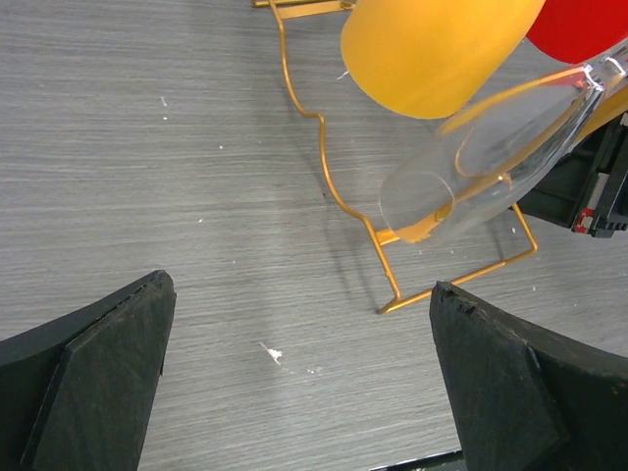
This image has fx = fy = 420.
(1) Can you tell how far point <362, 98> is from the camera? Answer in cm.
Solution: 44.3
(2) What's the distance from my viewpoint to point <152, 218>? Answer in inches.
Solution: 13.9
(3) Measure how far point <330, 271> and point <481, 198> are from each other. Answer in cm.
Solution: 19.0
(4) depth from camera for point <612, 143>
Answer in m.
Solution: 0.324
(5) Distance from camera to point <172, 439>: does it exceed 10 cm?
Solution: Yes.
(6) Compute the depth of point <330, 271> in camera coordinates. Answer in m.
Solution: 0.378
